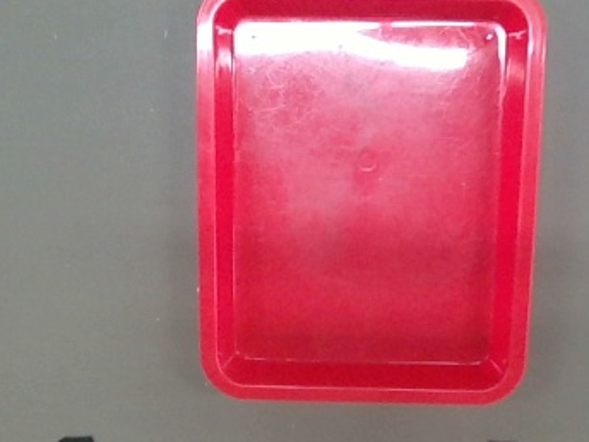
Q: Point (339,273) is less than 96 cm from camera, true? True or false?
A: true
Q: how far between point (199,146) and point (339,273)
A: 15.4 cm
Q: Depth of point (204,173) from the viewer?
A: 52.2 cm
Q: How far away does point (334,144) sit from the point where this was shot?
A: 53.8 cm
